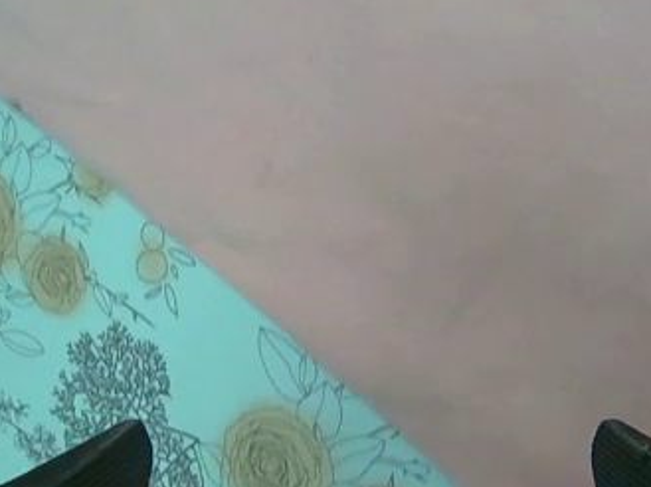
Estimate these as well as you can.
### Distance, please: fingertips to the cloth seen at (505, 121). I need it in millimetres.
104

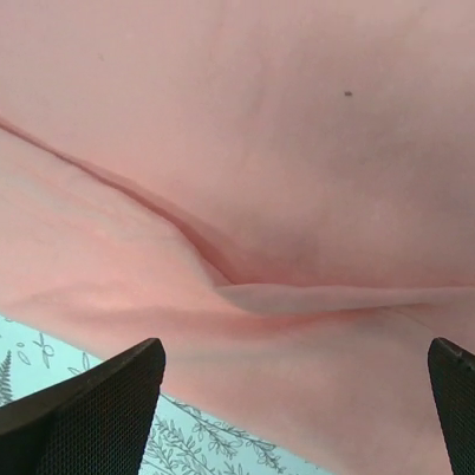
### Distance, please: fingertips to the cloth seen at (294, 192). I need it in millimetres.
72

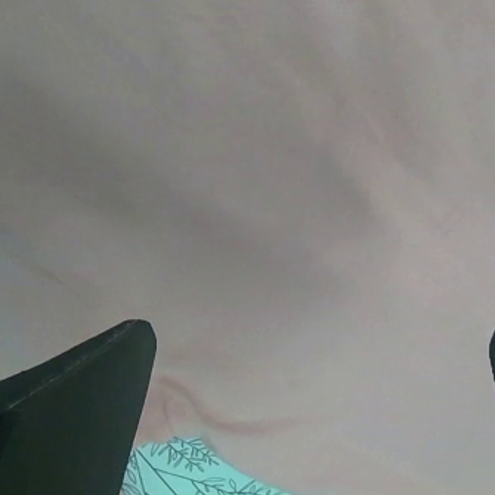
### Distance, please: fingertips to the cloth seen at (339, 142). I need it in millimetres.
66

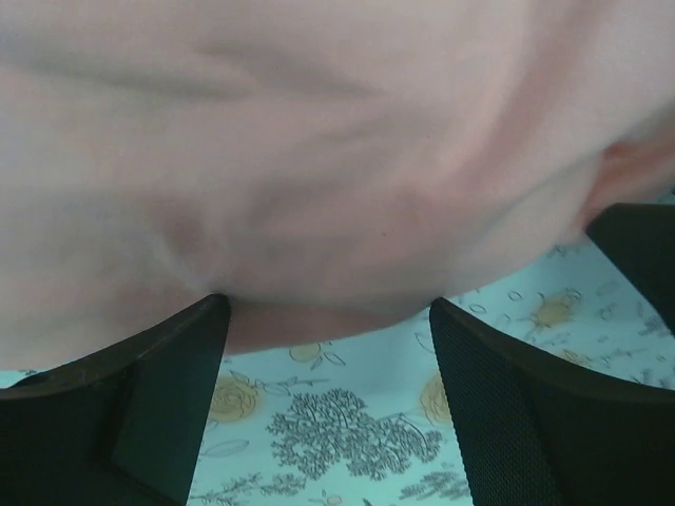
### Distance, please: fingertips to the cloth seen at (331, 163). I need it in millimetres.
52

